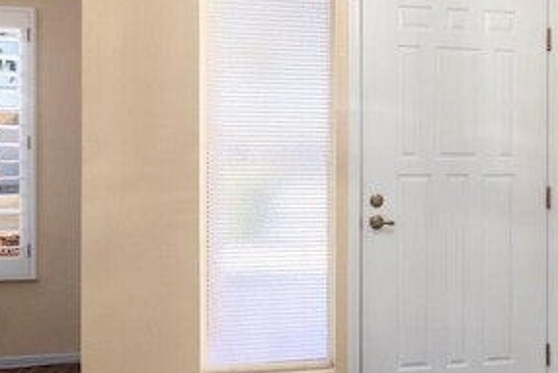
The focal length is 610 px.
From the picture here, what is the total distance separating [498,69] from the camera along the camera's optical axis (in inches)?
103

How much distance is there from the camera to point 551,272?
2.65m

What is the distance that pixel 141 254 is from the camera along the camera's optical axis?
265cm

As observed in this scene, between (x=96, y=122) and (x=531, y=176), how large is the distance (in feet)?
6.18

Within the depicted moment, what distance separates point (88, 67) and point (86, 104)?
148 mm

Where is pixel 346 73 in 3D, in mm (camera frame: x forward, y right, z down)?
(2614, 299, -491)

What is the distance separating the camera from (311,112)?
2.69m

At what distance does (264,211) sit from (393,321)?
74cm

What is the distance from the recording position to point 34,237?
4105mm

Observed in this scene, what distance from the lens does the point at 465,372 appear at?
2669mm

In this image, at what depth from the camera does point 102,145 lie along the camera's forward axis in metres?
2.63

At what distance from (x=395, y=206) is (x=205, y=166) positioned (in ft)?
2.72

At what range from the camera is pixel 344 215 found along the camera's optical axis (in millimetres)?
2643

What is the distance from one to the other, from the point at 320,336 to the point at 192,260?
651mm

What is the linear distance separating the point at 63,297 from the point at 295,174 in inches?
83.5

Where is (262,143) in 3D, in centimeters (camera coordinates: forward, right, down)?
(269, -6, -19)

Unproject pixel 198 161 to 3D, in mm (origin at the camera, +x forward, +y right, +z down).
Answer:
(2641, -318, -108)

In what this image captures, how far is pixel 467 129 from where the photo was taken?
2.62 metres
